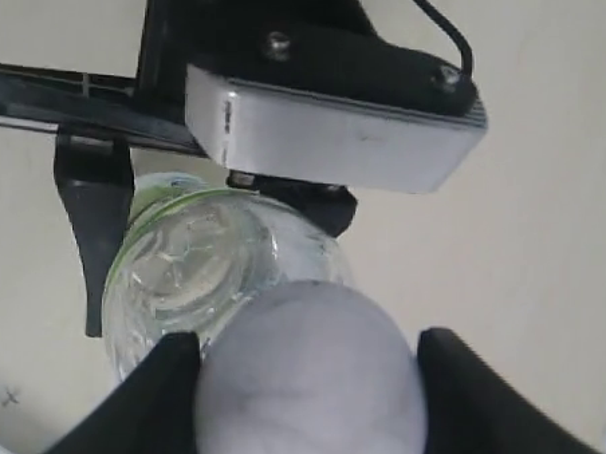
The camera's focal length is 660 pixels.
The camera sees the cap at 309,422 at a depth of 9.1 centimeters.
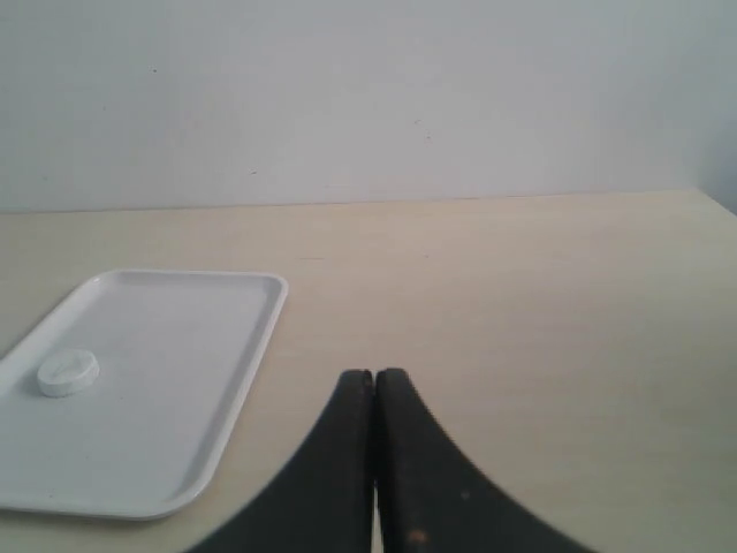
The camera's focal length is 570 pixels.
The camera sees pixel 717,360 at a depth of 42.7 centimeters.
